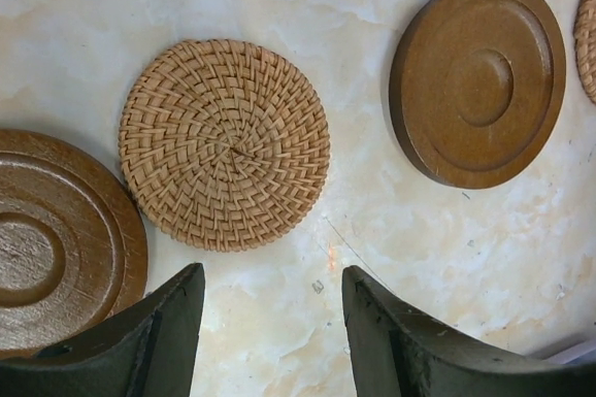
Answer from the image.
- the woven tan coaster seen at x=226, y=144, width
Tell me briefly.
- Around 3.8 in across.
